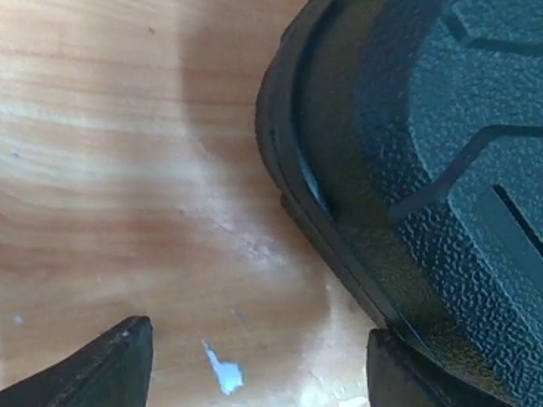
depth order the surface at (111, 370) vs the surface at (225, 303) - farther	the surface at (225, 303)
the surface at (534, 185)/the surface at (185, 111) farther from lens	the surface at (185, 111)
the surface at (393, 165) depth (from camera)	0.099 m
measured depth of the surface at (306, 344)	0.164 m
3D distance between the surface at (534, 185) and the surface at (306, 344)	0.084 m
